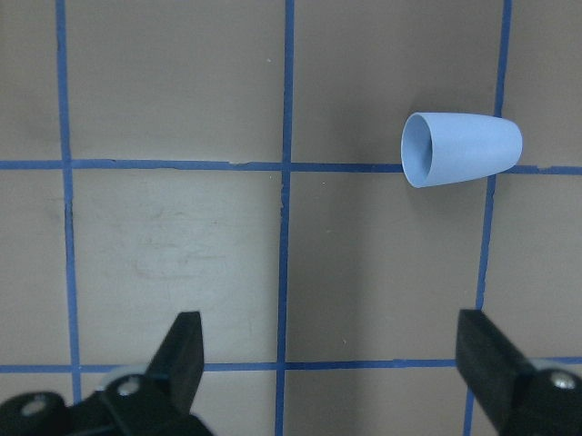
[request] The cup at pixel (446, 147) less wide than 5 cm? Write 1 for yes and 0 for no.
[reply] 0
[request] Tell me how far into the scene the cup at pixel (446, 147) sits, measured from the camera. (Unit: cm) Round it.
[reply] 42 cm
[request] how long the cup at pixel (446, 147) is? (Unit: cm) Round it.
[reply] 12 cm
